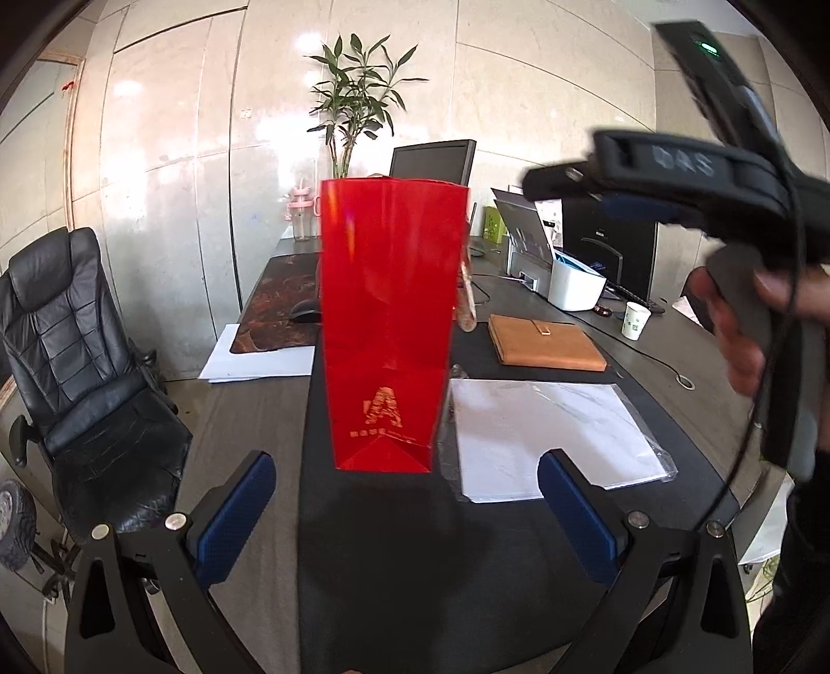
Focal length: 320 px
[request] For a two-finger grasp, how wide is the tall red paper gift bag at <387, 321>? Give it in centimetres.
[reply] Looks like 10.0 cm.
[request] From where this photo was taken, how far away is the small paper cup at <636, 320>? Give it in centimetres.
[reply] 66.3 cm from the camera.
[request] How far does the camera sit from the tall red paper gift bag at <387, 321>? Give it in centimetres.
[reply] 24.6 cm, roughly.
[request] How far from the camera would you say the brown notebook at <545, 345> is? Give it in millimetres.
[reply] It's 551 mm away.
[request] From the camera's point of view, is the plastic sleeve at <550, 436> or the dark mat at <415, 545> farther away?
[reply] The plastic sleeve is the more distant one.
